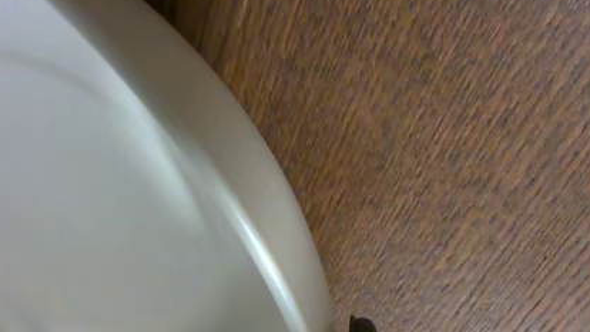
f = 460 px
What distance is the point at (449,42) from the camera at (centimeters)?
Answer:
Its depth is about 9cm.
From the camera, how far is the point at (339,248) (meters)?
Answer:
About 0.11m from the camera.
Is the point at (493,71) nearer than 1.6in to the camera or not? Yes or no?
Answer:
No
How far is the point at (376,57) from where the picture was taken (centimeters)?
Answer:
The camera is 9cm from the point at (376,57).
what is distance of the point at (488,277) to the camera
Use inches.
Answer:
4in from the camera.
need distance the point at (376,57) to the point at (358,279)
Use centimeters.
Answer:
approx 5cm
